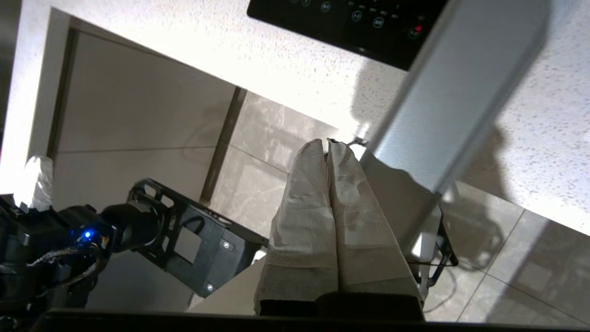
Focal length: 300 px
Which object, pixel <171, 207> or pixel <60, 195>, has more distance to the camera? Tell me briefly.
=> It would be pixel <60, 195>.
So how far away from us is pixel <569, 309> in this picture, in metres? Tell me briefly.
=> The camera is 0.95 meters from pixel <569, 309>.
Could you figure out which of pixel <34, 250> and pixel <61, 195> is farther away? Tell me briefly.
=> Pixel <61, 195>, by depth.
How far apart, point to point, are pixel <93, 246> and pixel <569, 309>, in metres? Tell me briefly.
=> Estimated: 1.34 meters.
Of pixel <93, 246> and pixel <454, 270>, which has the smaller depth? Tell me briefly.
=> It looks like pixel <93, 246> is nearer.
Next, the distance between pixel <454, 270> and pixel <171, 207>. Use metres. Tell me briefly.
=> Somewhere around 1.02 meters.
